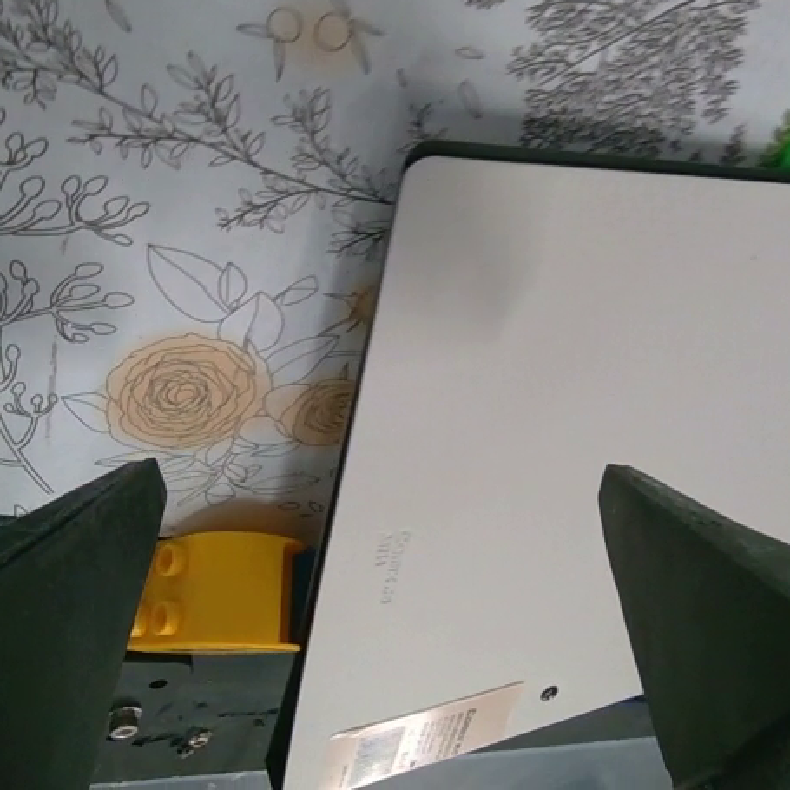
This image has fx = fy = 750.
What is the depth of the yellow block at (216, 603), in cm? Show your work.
Real span: about 3.3 cm
Edge pixels: (216, 532), (216, 651)
Span in pixels = 651 - 532 = 119 px
Depth = focal length * real span / span in pixels = 750 * 3.3 / 119 = 20.8 cm
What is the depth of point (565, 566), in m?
0.251
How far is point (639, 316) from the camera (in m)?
0.194
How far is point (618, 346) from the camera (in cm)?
19.8
